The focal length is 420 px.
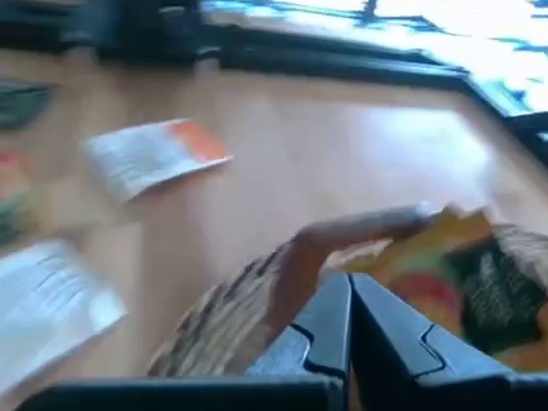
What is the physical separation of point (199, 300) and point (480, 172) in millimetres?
285

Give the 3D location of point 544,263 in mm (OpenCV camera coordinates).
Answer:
(192, 41, 278)

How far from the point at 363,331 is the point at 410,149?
33.3 centimetres

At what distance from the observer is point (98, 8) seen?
420 mm

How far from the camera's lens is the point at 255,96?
1.377 ft

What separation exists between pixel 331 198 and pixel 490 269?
157 mm

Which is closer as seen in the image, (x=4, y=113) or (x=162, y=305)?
(x=162, y=305)

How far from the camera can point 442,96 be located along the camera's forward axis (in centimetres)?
50.4

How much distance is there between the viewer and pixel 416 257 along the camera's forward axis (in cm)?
17.5

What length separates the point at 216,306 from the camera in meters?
0.22

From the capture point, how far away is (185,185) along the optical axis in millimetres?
296

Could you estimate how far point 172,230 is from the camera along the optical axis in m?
0.26

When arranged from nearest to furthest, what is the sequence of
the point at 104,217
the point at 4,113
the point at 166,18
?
the point at 104,217
the point at 4,113
the point at 166,18

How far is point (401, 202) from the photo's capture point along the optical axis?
31.8 centimetres

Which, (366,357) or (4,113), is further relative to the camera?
(4,113)

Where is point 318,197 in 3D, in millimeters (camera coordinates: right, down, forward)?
(33, -6, 308)

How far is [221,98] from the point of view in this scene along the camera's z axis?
403mm

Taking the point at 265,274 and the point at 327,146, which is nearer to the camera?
the point at 265,274

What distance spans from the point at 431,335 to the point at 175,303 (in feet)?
0.57

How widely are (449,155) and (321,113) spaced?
131 millimetres

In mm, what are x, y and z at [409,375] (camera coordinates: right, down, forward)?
(19, 24, 58)

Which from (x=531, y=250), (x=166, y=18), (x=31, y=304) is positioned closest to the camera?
(x=31, y=304)

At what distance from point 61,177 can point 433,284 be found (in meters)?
0.24
